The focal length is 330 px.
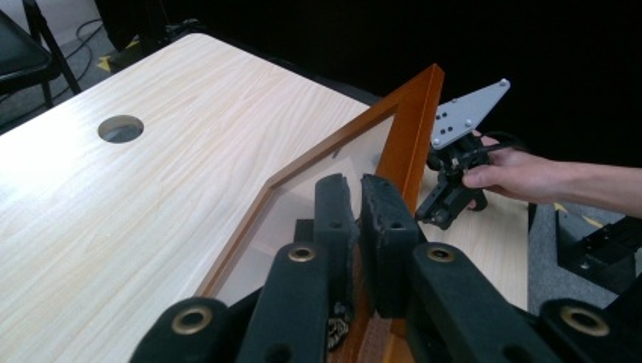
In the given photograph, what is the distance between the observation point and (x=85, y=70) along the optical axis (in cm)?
139.0

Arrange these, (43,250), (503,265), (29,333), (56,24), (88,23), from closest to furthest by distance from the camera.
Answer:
(29,333), (43,250), (503,265), (56,24), (88,23)

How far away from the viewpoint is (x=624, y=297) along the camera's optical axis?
1.465ft

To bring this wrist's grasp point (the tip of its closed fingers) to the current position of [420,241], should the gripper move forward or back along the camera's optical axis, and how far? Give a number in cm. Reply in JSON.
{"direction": "back", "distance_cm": 3.5}

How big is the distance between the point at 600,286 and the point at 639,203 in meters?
1.36

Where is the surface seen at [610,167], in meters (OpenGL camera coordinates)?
(0.313, 0.016, -0.352)

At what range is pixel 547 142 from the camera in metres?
0.68

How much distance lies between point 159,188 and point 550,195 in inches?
16.86

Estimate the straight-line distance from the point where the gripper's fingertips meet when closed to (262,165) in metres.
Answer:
0.31

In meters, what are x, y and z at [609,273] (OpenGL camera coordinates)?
(1.202, -0.381, -1.360)

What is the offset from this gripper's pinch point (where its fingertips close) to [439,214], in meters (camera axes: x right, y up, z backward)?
(0.116, -0.027, -0.235)

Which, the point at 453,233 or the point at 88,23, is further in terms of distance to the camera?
the point at 88,23

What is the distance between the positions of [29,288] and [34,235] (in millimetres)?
52

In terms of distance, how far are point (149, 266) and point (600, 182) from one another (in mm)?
466

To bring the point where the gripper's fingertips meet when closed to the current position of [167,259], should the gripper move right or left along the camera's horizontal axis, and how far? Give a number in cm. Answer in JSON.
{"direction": "left", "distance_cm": 15.6}

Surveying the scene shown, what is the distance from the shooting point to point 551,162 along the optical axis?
361 millimetres

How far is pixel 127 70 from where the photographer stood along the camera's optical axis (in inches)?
18.24

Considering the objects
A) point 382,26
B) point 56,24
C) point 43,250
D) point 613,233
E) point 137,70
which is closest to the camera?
point 43,250

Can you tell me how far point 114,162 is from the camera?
0.36 metres

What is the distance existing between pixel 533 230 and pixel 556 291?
10.97 inches

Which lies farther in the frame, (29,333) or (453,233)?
(453,233)

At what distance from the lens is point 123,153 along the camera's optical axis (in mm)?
374

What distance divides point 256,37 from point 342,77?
0.868 feet

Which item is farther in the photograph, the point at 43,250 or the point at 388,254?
the point at 43,250

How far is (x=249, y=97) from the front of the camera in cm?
48.3

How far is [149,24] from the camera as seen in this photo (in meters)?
0.93

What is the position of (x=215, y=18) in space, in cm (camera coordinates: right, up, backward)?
(-29.1, 45.0, -90.1)
